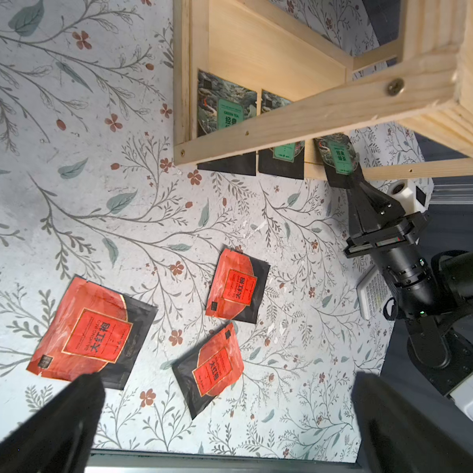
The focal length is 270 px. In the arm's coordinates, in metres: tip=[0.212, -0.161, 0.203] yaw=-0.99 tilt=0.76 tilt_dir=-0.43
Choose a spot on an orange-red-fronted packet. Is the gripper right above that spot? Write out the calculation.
Orange-red-fronted packet: pixel (95, 337)
Where the gripper would land: (95, 278)
Error right in the image ≈ -0.003 m
Error up in the image ≈ -0.050 m
Image right, in the arm's axes = (cos(yaw), sin(yaw)) = (cos(-0.99), sin(-0.99)) = (0.549, -0.836)
Image up, in the arm's axes = (-sin(yaw), cos(yaw)) = (0.836, 0.549)
Move = error right * image right + error up * image up = -0.003 * (0.549, -0.836) + (-0.050) * (0.836, 0.549) = (-0.043, -0.025) m
Goal = tip + move = (0.212, -0.161) + (-0.043, -0.025) = (0.169, -0.186) m
Length of the move = sqrt((-0.043)^2 + (-0.025)^2) = 0.050 m
Lined up (within 0.02 m)? 0.050 >= 0.02, so no
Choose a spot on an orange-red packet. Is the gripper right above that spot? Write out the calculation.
Orange-red packet: pixel (237, 293)
Where the gripper would land: (95, 278)
Error right in the image ≈ 0.163 m
Error up in the image ≈ -0.041 m
Image right, in the arm's axes = (cos(yaw), sin(yaw)) = (cos(-0.99), sin(-0.99)) = (0.549, -0.836)
Image up, in the arm's axes = (-sin(yaw), cos(yaw)) = (0.836, 0.549)
Move = error right * image right + error up * image up = 0.163 * (0.549, -0.836) + (-0.041) * (0.836, 0.549) = (0.055, -0.159) m
Goal = tip + move = (0.212, -0.161) + (0.055, -0.159) = (0.267, -0.320) m
Length of the move = sqrt(0.055^2 + (-0.159)^2) = 0.168 m
Lined up (within 0.02 m)? 0.168 >= 0.02, so no
